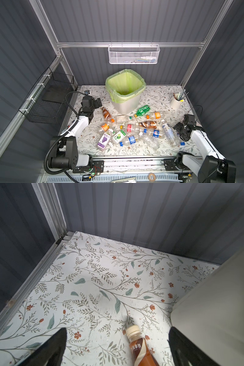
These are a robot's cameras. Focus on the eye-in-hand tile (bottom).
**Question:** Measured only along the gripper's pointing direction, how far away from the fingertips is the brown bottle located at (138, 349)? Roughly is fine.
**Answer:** Approx. 6 centimeters.

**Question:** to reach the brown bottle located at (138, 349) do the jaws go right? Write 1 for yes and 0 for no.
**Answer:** 1

